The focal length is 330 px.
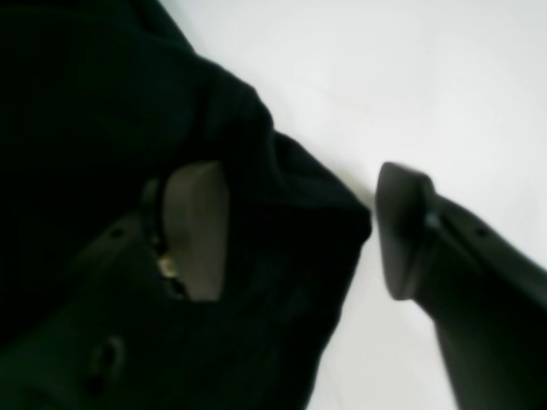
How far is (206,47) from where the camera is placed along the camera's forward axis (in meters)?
0.15

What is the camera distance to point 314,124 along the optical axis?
137 mm

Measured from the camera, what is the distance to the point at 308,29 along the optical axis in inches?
5.70

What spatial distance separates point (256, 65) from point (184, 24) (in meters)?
0.04

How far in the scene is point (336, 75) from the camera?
0.458 ft

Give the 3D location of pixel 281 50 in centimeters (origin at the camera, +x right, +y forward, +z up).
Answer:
(0.4, 14.5, 6.9)

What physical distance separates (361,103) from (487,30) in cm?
6.3

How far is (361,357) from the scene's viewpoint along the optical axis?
12.4 cm

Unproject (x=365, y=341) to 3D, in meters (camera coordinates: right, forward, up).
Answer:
(0.036, 0.124, -0.052)

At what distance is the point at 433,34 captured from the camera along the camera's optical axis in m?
0.14

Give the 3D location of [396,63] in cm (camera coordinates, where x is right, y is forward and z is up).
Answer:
(5.3, 13.6, 6.1)

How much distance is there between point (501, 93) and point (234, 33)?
118 mm

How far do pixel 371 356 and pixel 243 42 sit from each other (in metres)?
0.14

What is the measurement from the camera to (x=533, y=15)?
0.427 feet

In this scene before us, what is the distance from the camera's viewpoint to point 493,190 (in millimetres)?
122

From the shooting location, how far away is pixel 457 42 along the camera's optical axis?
0.438ft

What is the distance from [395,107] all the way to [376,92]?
0.034ft
